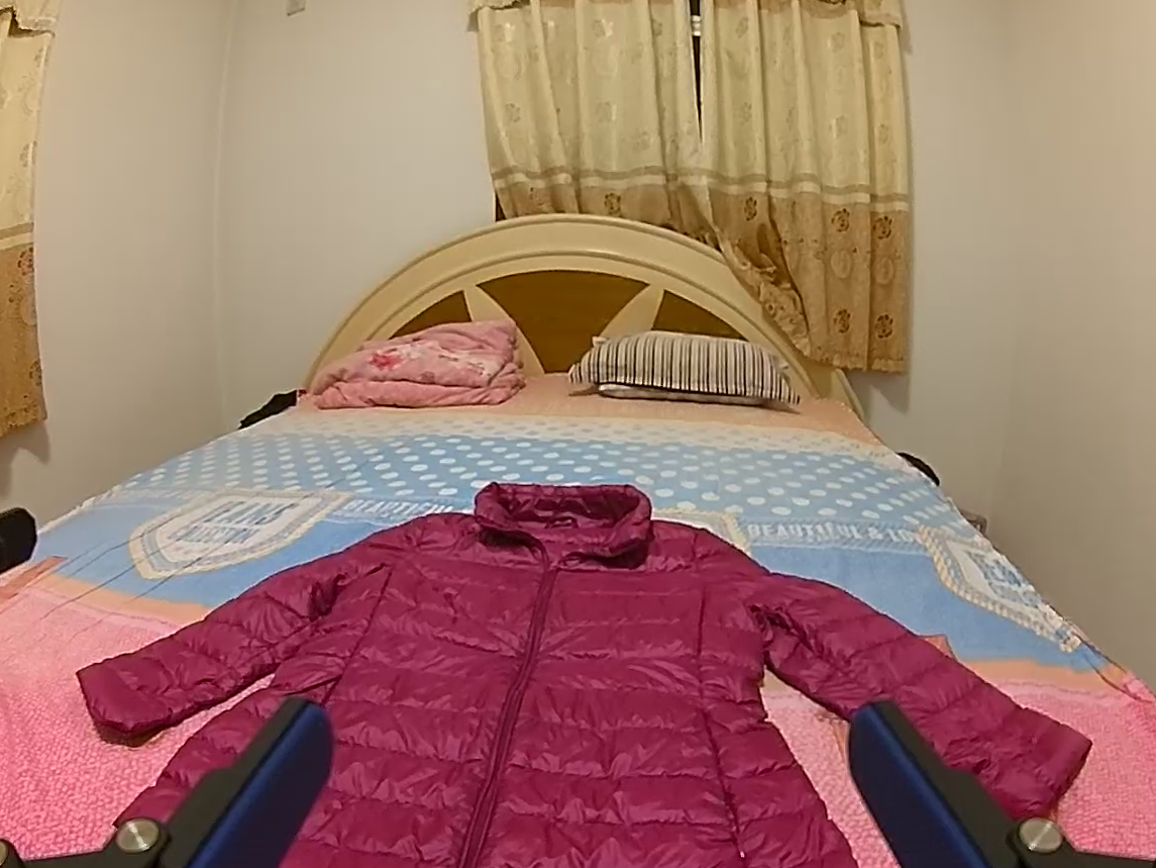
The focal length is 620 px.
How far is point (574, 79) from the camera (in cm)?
166.5
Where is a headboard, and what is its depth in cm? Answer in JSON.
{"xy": [561, 263], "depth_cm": 187.9}
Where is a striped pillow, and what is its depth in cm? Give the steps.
Pixel: (685, 369)
Opposite edges: (580, 359), (788, 375)
Span in pixels = √((788 - 580)² + (375 - 359)²) = 209 px
Physical span ≈ 57.3 cm
Distance from the camera = focal length × physical span / span in pixels = 620 × 57.3 / 209 = 170.0 cm
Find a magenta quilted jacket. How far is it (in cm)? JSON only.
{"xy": [542, 728], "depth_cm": 42.2}
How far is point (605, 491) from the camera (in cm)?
78.1
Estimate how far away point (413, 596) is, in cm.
58.1
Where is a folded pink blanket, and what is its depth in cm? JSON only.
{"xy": [422, 364], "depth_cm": 162.9}
